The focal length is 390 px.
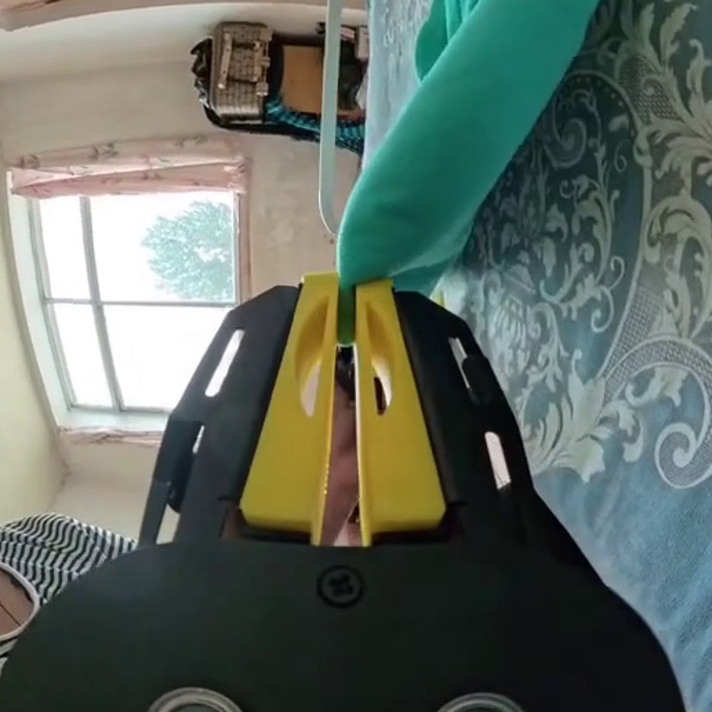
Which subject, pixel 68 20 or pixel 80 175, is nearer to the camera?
pixel 68 20

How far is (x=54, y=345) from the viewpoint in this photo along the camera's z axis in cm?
337.3

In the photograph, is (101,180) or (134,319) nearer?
(101,180)

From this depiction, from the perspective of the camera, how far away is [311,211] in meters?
2.896

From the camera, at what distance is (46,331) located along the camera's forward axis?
10.728 feet

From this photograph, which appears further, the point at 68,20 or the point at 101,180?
the point at 101,180

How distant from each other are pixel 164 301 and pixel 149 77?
6.518ft

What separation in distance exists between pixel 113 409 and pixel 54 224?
81.38 inches

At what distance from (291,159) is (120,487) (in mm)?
3931

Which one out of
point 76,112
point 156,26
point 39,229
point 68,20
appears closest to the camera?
point 68,20

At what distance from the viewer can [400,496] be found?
2.68 inches

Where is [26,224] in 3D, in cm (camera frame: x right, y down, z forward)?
(-312.2, -110.2, 270.9)

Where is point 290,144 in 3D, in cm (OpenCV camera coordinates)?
(-50.5, -159.8, 262.9)

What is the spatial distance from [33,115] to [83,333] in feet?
7.067

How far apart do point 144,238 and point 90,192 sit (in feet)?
2.069

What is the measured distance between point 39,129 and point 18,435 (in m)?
2.850

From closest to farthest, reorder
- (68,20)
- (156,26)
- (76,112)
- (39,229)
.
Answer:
1. (68,20)
2. (156,26)
3. (76,112)
4. (39,229)

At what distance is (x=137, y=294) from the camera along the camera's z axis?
3.289 m

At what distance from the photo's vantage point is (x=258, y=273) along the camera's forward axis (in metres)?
3.143

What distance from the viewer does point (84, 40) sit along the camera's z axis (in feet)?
4.897

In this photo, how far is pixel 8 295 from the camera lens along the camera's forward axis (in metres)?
2.731

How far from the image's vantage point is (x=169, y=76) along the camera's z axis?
7.165ft

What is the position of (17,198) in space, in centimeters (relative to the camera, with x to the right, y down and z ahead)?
(-308.8, -128.3, 248.6)
